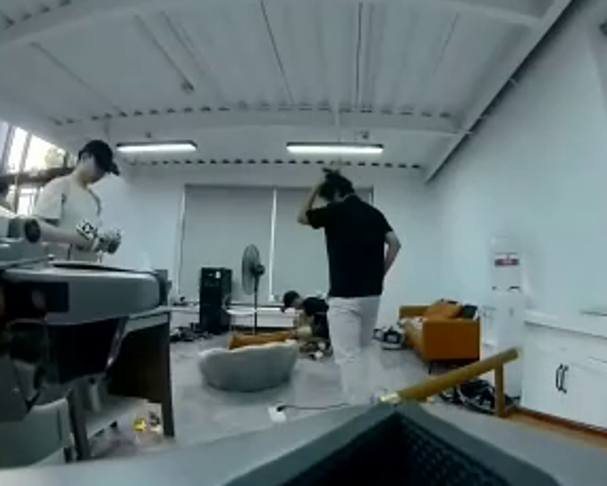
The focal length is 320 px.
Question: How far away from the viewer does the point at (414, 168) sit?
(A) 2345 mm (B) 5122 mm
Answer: (B) 5122 mm

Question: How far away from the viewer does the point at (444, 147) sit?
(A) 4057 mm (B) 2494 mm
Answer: (A) 4057 mm

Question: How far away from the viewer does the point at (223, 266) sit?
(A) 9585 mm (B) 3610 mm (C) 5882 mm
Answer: (C) 5882 mm

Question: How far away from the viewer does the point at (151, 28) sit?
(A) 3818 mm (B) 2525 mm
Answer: (B) 2525 mm

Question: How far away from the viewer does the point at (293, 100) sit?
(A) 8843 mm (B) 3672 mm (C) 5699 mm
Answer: (B) 3672 mm

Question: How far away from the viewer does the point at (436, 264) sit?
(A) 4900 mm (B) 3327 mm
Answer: (A) 4900 mm

